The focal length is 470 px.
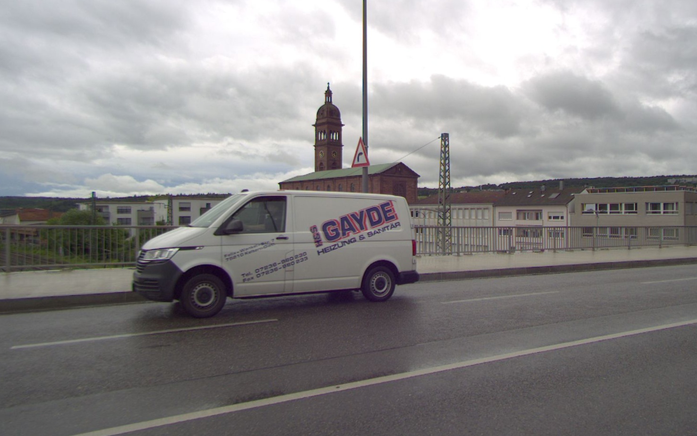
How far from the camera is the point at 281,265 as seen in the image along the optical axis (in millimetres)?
7566

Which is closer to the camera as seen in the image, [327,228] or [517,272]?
[327,228]

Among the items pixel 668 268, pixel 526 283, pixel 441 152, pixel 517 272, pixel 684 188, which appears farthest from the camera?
pixel 684 188

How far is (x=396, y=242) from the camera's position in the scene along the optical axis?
8.49m

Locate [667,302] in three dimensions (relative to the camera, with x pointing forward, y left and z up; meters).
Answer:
(7.33, -5.28, -1.35)

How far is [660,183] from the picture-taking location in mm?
60182

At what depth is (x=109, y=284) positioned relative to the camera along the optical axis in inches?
352

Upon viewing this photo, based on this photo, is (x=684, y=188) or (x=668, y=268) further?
(x=684, y=188)

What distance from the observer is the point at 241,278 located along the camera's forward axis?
743cm

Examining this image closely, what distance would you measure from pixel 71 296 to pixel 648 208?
68.8m

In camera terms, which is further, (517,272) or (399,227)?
(517,272)

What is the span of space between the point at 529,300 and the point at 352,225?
3.24 meters

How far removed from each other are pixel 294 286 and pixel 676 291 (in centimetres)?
728

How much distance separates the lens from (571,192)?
230 ft

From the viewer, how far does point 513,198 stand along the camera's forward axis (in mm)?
76652

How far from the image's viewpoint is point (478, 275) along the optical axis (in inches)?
440

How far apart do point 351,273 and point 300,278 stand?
3.07ft

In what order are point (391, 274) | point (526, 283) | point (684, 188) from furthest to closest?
point (684, 188) > point (526, 283) > point (391, 274)

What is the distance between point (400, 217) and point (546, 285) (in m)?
3.54

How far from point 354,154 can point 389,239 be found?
377 cm

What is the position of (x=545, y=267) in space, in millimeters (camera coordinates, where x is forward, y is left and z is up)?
(13541, -5883, -1425)

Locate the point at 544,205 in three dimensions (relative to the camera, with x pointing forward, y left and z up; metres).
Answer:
(72.26, -31.41, 1.86)

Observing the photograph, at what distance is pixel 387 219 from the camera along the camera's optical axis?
8518mm
